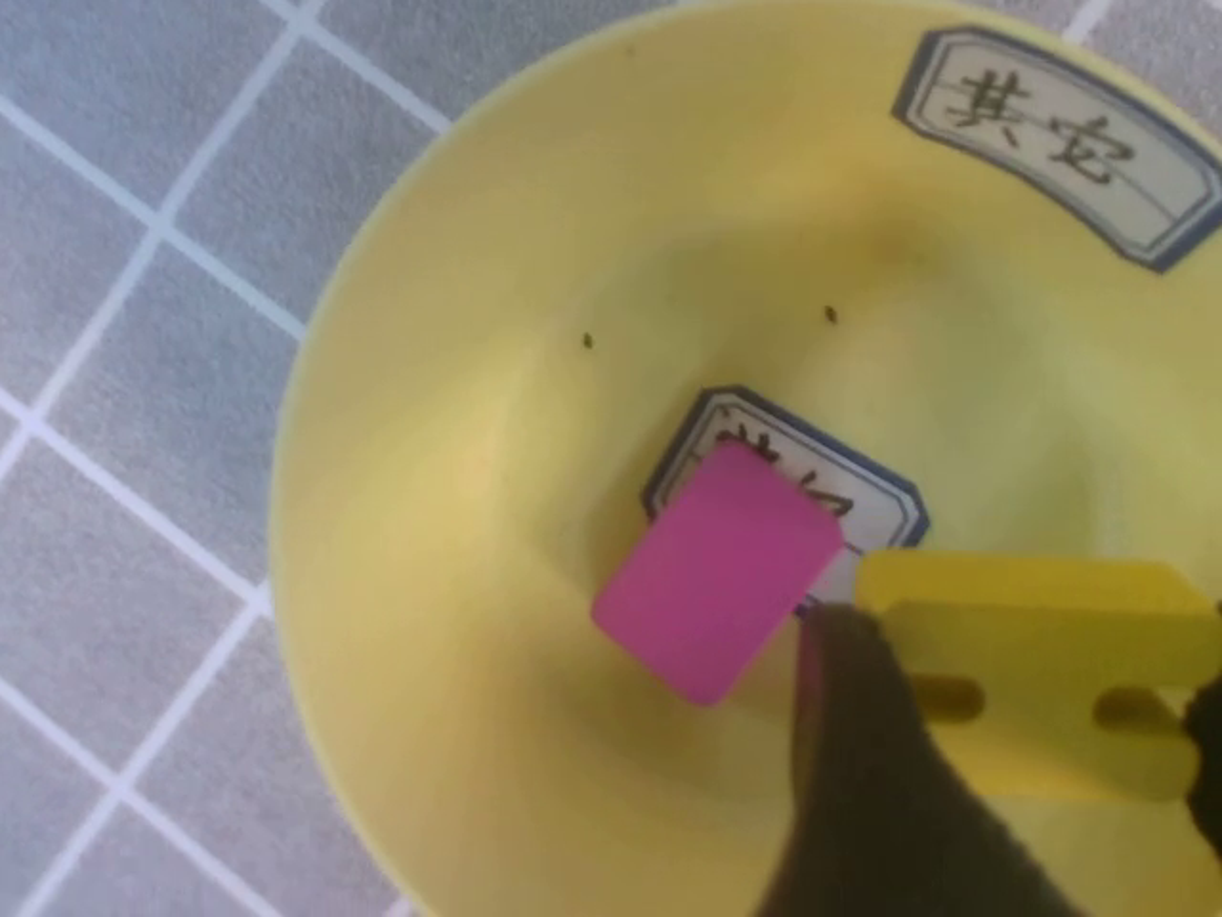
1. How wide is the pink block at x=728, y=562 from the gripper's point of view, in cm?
2.2cm.
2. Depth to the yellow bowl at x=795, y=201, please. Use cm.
16.4cm.
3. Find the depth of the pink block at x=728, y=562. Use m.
0.159m.
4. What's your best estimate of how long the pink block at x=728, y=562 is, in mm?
32mm.
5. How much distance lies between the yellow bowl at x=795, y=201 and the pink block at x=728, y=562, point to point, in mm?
52mm.
